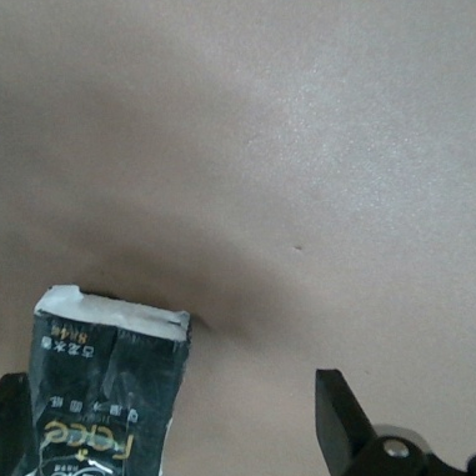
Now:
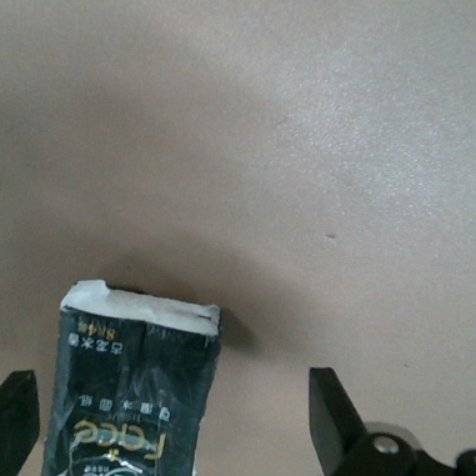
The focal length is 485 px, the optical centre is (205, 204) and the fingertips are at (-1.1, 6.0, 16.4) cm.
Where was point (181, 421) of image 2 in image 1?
[149, 423]
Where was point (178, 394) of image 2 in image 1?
[146, 397]
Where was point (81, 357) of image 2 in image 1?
[53, 360]
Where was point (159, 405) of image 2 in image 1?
[128, 407]
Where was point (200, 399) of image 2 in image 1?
[168, 402]
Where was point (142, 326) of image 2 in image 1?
[114, 331]
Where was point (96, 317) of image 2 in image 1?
[69, 322]
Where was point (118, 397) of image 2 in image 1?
[88, 399]
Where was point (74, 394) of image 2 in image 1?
[45, 395]
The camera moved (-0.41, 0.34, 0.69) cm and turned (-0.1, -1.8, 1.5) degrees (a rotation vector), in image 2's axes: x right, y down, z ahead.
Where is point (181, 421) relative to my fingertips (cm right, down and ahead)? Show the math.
In image 1: (149, 423)
Lens distortion: small
Corrected for the turn = (149, 423) rotated by (0.1, 1.8, -1.5) degrees = (170, 423)
Disparity in x = 170 − 181 = -11 px
Pixels from centre = 170 − 205 = -35 px
Depth = (focal length × move right − pixels from centre × move ahead) / disparity = (485 × (-0.41) − (-35) × 0.69) / (-11) = (-198.85 − (-24.15)) / (-11) = -174.7 / (-11) = 15.9 cm
Right of the camera = (x − centre x) × depth / focal length = (181 − 205) × 15.9 / 485 = -0.8 cm
Down from the camera = (y − centre y) × depth / focal length = (421 − 204) × 15.9 / 485 = 7.1 cm
From the fingertips = (right, down, depth) − fingertips = (-0.8, 7.1, 15.9) − (-1.1, 6.0, 16.4) = (0.3, 1.1, -0.5) cm
Between the fingers? maybe
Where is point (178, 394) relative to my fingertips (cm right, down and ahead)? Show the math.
In image 1: (146, 397)
Lens distortion: small, but there's too little parallax to triangulate reliably
Estimated depth ≈ 15.6 cm
Right of the camera = (x − centre x) × depth / focal length = (178 − 205) × 15.6 / 485 = -0.9 cm
Down from the camera = (y − centre y) × depth / focal length = (394 − 204) × 15.6 / 485 = 6.1 cm
From the fingertips = (right, down, depth) − fingertips = (-0.9, 6.1, 15.6) − (-1.1, 6.0, 16.4) = (0.2, 0.1, -0.8) cm
Between the fingers? yes
